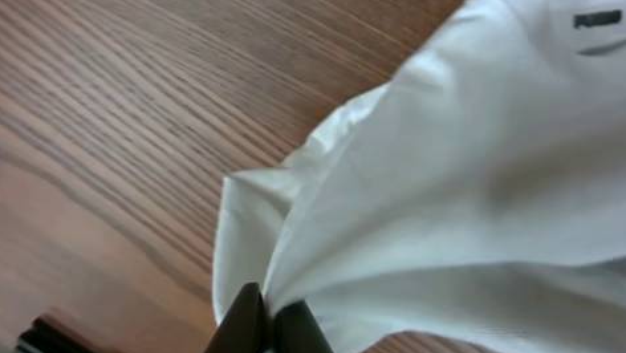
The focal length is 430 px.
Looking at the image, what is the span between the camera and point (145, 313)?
0.282 metres

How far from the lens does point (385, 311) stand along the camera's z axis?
0.234 meters

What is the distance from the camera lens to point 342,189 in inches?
8.26

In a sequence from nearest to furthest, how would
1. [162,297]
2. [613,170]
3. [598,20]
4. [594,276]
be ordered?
[598,20] < [613,170] < [594,276] < [162,297]

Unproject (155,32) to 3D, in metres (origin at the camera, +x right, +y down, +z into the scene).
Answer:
(-0.075, -0.068, 0.195)

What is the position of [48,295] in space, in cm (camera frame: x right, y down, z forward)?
(-18.8, 8.5, 29.3)

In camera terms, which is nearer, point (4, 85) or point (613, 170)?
point (613, 170)

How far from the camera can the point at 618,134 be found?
0.184 meters

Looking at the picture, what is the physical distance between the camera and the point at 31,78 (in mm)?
217

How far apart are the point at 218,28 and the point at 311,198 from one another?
92mm

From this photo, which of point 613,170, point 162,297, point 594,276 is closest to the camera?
point 613,170

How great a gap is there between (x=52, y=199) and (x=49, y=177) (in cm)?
1.6

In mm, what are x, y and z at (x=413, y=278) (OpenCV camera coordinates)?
(50, 51, 226)

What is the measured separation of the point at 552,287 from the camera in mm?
219

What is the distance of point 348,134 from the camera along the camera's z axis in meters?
0.198

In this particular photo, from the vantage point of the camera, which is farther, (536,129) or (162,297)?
(162,297)

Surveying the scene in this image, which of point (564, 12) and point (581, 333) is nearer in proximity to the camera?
point (564, 12)

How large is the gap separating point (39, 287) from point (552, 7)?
1.120ft

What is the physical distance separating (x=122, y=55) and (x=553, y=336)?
0.254 m

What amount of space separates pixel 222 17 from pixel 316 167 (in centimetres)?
8.2

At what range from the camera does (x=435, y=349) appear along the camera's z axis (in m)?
0.250

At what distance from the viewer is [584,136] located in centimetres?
18.7

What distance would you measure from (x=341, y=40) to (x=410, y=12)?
30 mm
